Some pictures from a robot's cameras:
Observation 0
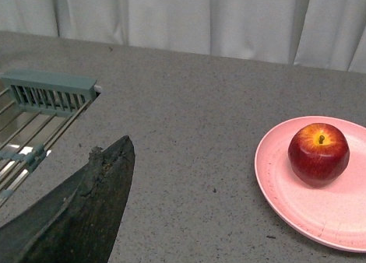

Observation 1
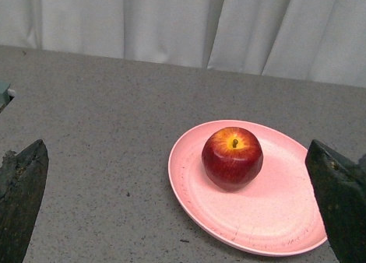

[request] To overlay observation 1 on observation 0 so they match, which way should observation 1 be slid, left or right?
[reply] Right
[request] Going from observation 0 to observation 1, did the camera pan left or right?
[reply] Right
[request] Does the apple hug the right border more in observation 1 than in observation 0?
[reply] No
